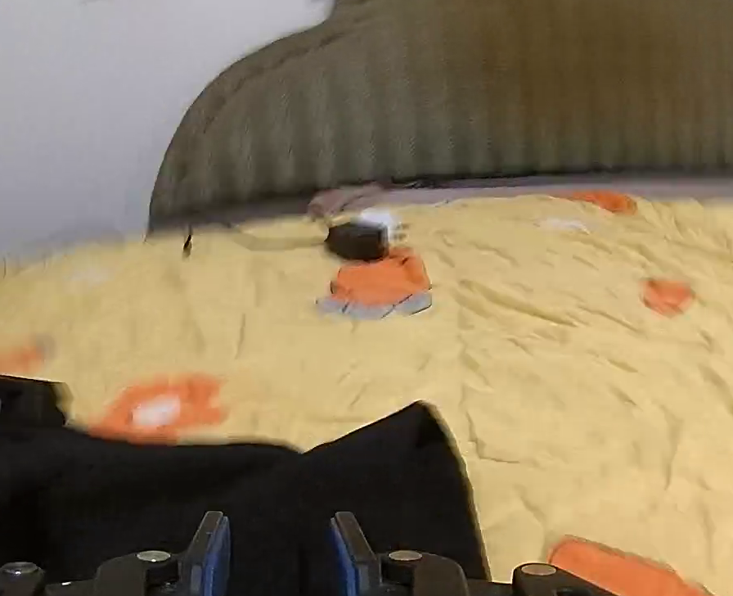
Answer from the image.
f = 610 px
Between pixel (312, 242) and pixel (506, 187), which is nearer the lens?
Pixel (312, 242) is closer.
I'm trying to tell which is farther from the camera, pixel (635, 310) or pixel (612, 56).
Pixel (612, 56), it's more distant.
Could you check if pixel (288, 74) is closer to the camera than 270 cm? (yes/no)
yes
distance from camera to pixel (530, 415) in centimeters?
Approximately 34.3 cm.
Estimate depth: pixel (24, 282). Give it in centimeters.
Depth: 65.2 cm.
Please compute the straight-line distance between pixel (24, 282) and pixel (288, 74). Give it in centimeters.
Best guess: 70.3 cm.
